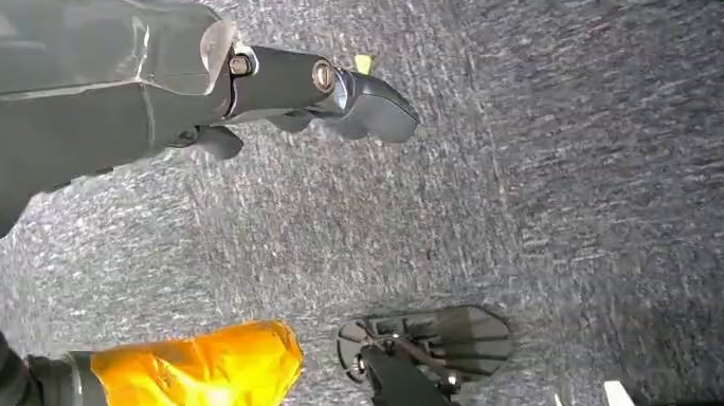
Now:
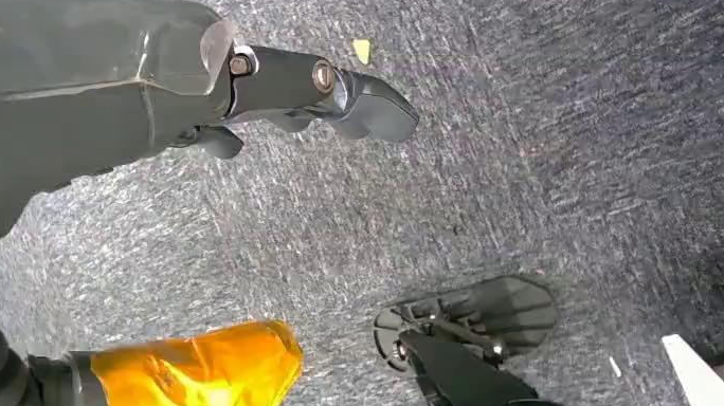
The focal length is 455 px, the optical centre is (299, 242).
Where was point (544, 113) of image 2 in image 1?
[528, 155]
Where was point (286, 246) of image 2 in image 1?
[263, 246]
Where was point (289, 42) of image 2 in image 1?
[292, 46]
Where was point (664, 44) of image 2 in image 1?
[645, 108]
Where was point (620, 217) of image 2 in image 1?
[583, 264]
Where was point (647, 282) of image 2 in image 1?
[598, 329]
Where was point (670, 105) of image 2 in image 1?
[643, 166]
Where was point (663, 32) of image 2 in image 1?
[645, 96]
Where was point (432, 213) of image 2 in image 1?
[409, 234]
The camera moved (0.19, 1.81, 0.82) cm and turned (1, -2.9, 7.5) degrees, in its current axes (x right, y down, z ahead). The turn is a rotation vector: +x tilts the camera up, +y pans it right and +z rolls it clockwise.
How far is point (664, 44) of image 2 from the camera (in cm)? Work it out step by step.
In image 1: (645, 108)
Lens distortion: small
Without the rotation = (645, 108) rotated by (-1, 2.9, -7.5) degrees = (659, 64)
Disparity in y = 64 - 44 = 20 px
Pixels from centre = 64 - 242 = -178 px
Depth = (focal length · move down - pixels from centre · move ahead) / disparity = (455 · 1.81 - (-178) · 0.82) / 20 = (823.55 - (-145.96)) / 20 = 969.51 / 20 = 48.5 cm
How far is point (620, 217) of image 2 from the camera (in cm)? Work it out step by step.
In image 1: (583, 264)
Lens distortion: small
Without the rotation = (583, 264) rotated by (-1, 2.9, -7.5) degrees = (617, 233)
Disparity in y = 233 - 217 = 16 px
Pixels from centre = 233 - 242 = -9 px
Depth = (focal length · move down - pixels from centre · move ahead) / disparity = (455 · 1.81 - (-9) · 0.82) / 16 = (823.55 - (-7.38)) / 16 = 830.93 / 16 = 51.9 cm
